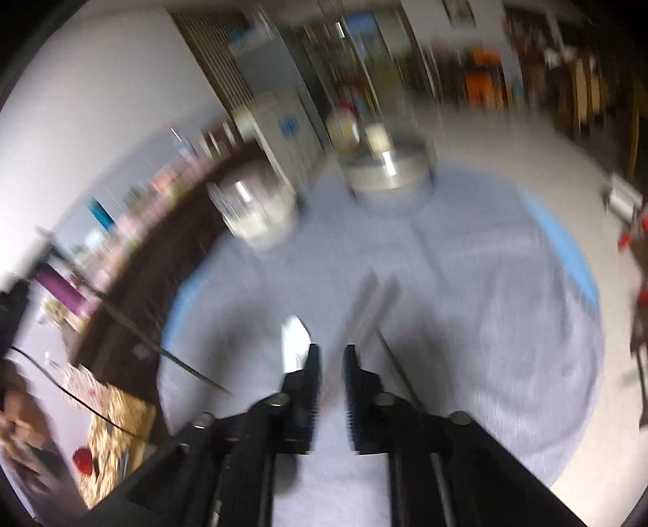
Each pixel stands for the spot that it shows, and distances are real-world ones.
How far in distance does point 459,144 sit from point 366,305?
7.494 feet

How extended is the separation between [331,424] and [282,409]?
0.245 m

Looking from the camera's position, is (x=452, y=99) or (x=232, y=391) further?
(x=452, y=99)

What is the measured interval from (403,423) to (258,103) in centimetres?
200.2

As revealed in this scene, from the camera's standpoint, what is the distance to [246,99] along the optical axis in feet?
6.996

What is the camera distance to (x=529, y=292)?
0.905ft

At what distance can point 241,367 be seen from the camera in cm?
39.0

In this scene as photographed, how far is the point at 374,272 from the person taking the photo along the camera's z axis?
1.352ft

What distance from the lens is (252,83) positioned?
2081 millimetres

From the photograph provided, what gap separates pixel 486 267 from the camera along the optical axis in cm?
33.3

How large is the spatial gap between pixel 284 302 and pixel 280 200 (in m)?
0.232

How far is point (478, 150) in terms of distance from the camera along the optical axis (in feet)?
5.456

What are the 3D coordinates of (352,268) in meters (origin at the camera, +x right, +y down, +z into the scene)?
(0.042, -0.032, 0.438)

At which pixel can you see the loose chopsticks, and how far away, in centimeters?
(399, 367), 29.9 centimeters

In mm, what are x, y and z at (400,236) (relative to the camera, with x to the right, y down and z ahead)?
(135, -92, 443)

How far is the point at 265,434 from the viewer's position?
64mm

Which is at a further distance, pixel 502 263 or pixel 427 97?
pixel 427 97

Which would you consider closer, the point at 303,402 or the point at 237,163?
the point at 303,402

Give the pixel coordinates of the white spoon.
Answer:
(294, 345)
